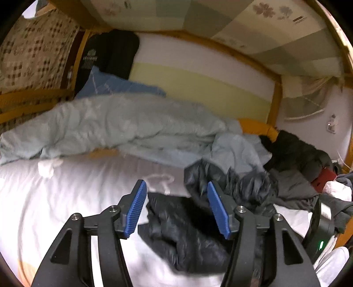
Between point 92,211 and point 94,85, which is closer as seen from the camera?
point 92,211

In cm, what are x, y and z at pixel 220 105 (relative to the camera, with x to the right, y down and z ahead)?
(38.7, -36.5, 111.2)

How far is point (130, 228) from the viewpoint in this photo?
6.7cm

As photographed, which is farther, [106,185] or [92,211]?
[106,185]

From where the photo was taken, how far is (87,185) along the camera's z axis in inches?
12.40

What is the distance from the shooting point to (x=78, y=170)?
361 mm

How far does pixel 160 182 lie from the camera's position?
452mm

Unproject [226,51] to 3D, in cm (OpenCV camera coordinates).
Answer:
(43.3, -82.9, 89.4)

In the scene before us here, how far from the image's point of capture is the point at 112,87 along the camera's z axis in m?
0.849

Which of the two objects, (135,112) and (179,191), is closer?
(179,191)

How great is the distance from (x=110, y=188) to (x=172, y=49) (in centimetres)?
108.9

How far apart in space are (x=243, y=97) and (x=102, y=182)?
4.206 ft

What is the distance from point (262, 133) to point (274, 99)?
1.651ft

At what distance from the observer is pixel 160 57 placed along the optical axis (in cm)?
92.3

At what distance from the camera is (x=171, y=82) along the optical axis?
1009 millimetres

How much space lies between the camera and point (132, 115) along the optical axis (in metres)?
0.639

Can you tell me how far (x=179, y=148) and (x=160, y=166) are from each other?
0.167 metres
